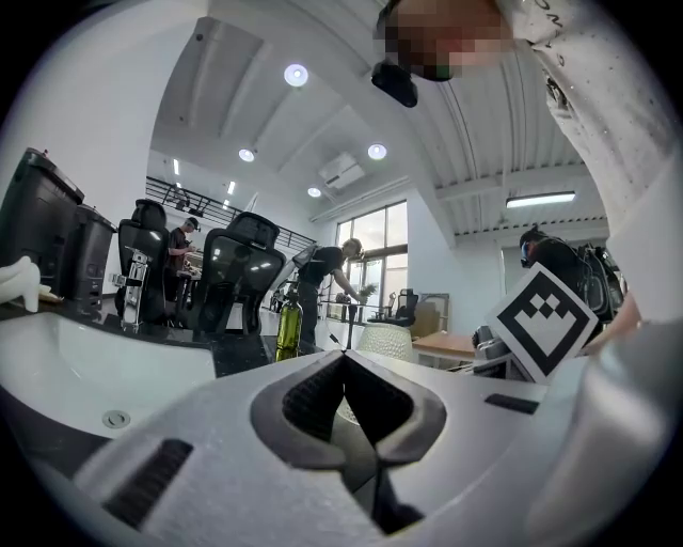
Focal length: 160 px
So how far away from us is the spot at pixel x=315, y=290 in this picture in m?
Answer: Approximately 1.41 metres
How far from the spot at pixel x=301, y=274 is the spot at pixel x=330, y=261 in m?
Answer: Approximately 0.29 metres
Please tell me the depth of the spot at pixel x=330, y=258 as seen from the camera. (in m)
Answer: Approximately 1.48 metres
The spot at pixel x=330, y=261 is how far from the camera in m?
Answer: Approximately 1.47 metres
